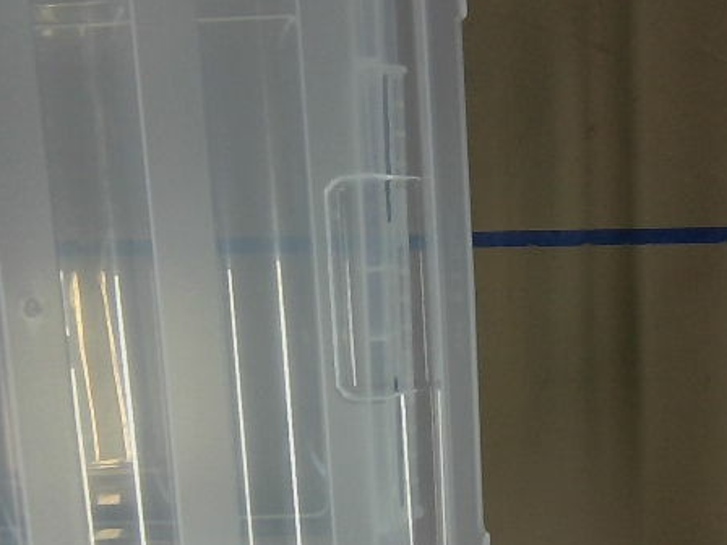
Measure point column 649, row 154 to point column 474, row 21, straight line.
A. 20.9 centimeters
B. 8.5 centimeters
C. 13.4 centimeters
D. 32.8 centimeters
C.
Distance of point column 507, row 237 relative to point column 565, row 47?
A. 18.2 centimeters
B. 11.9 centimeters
B.
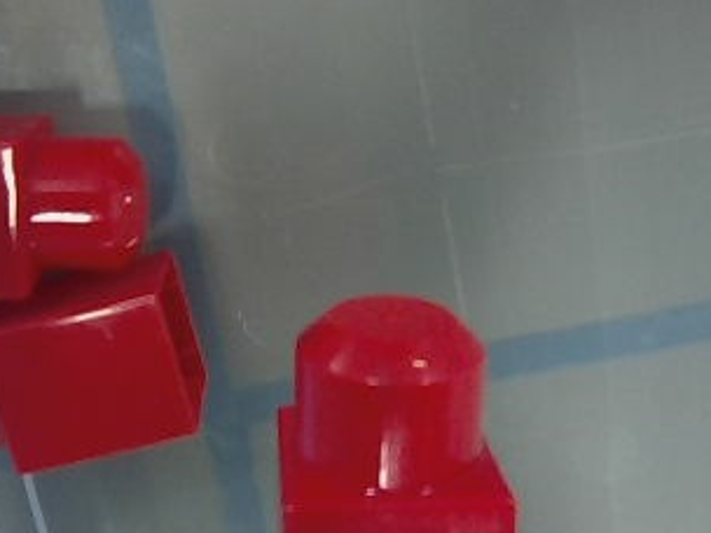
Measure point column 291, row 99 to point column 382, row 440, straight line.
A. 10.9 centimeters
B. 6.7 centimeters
A.
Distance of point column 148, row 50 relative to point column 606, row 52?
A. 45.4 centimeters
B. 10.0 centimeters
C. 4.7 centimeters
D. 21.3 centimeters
B.
